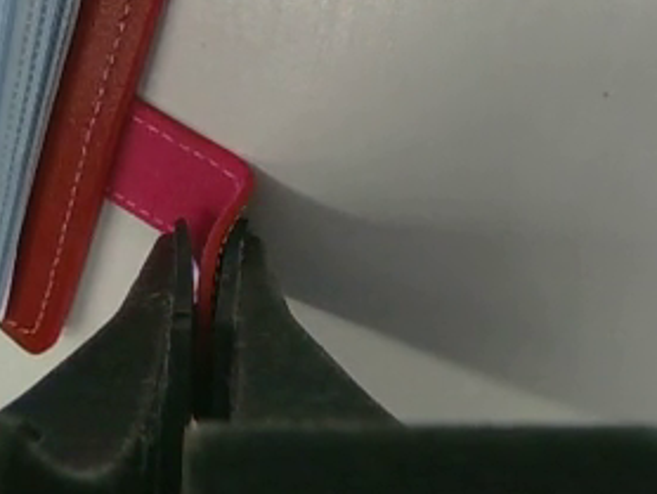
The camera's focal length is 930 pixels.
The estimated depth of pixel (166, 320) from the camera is 10.6 cm.
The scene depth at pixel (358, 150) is 13.1 cm.
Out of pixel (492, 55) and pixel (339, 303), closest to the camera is pixel (492, 55).
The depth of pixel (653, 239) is 12.3 cm.
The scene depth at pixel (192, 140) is 13.9 cm.
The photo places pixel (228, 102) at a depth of 13.4 cm.
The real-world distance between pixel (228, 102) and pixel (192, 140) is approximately 0.9 cm.
